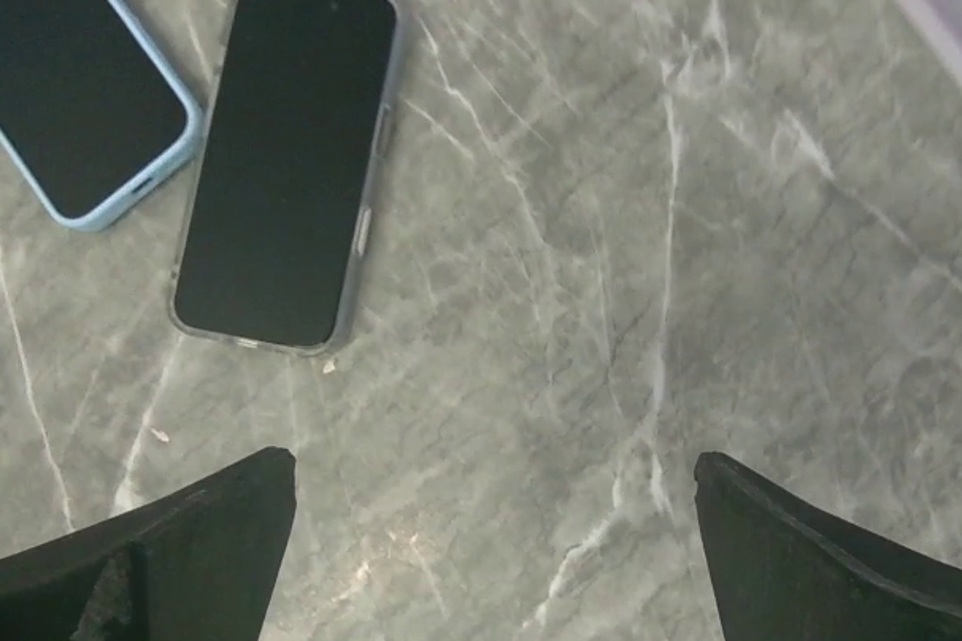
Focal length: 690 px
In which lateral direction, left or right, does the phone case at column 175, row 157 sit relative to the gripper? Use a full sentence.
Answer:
To grasp the phone case at column 175, row 157, the jaws have to slide left.
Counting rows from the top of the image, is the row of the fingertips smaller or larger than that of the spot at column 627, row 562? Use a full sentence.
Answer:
The row number is smaller for the fingertips.
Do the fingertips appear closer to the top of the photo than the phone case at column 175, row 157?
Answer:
No.
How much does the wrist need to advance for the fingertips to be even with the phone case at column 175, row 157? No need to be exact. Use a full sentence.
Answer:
Along the tool axis, the phone case at column 175, row 157 sits beyond the tool tip by 0.17 metres.
